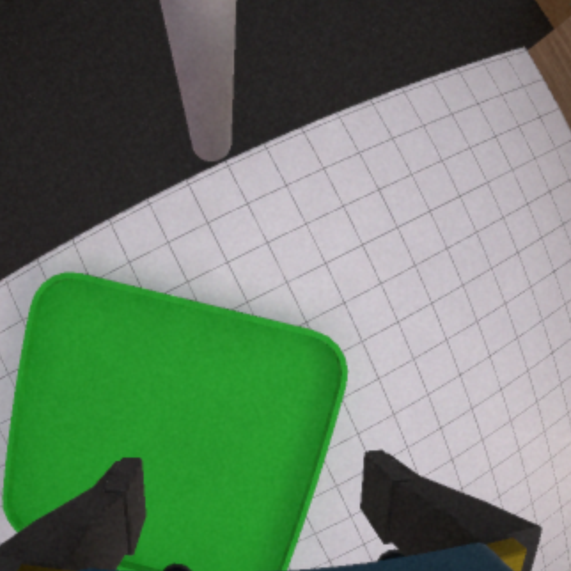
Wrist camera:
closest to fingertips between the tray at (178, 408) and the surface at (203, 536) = the tray
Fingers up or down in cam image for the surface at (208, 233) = up
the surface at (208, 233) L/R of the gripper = left
